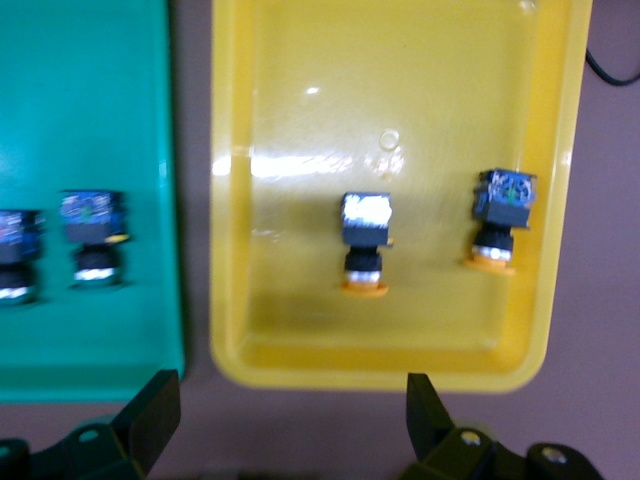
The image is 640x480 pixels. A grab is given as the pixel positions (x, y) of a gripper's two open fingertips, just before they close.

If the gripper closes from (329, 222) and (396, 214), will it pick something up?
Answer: Yes

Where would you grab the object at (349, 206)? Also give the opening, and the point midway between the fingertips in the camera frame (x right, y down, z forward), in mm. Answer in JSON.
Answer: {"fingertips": [[326, 217], [399, 217]], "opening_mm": 59, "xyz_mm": [32, -19, 309]}

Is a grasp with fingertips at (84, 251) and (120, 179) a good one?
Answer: No

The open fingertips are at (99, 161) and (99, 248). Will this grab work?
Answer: No

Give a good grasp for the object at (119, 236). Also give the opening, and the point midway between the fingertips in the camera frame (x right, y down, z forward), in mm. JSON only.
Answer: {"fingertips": [[61, 222], [140, 213]], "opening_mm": 63, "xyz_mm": [-175, -19, 303]}

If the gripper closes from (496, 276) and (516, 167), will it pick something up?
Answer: Yes

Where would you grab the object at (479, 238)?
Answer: [[489, 275], [499, 164]]

